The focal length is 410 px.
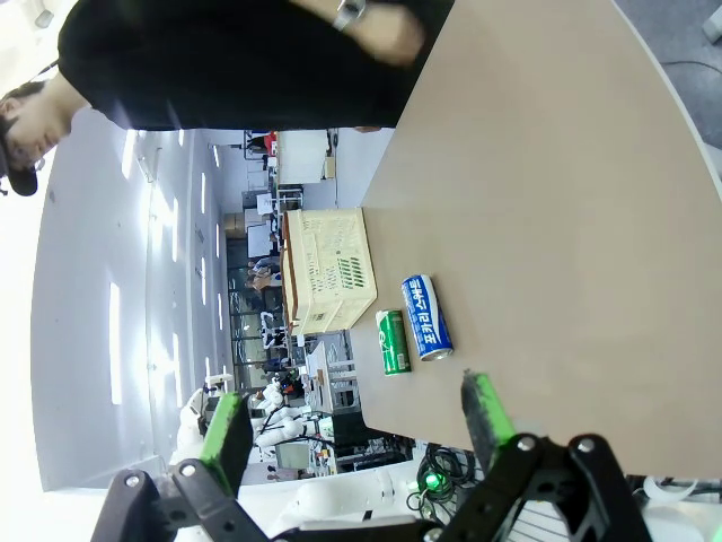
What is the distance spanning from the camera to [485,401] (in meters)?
0.12

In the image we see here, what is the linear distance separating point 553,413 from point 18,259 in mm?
2638

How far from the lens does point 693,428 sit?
0.654 ft

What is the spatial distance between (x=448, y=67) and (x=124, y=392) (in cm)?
337.9

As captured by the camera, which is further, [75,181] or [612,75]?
[75,181]

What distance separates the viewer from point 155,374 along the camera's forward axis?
3451mm

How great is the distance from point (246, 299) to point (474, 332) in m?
4.38

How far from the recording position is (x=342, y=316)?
39.97 inches

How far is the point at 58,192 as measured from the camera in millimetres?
2216

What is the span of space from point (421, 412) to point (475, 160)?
445 mm

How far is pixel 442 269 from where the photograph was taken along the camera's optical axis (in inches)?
23.67

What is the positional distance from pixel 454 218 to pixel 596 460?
49.3 cm

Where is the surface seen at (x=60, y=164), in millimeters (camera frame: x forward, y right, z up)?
(2228, -2148, 808)

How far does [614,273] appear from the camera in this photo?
28.3 centimetres

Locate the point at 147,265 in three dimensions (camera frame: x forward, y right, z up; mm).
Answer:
(3520, -2085, 129)

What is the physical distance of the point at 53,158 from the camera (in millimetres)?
2131

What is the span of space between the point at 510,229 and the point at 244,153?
4595mm

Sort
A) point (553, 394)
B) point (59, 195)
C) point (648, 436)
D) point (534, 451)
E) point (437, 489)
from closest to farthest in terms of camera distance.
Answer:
point (534, 451)
point (648, 436)
point (553, 394)
point (437, 489)
point (59, 195)

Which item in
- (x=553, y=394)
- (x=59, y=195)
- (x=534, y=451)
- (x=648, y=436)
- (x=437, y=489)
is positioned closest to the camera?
(x=534, y=451)

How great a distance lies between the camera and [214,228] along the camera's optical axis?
181.34 inches

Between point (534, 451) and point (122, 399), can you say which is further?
point (122, 399)

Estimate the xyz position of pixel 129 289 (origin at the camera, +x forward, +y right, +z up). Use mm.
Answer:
(3169, -2071, -89)
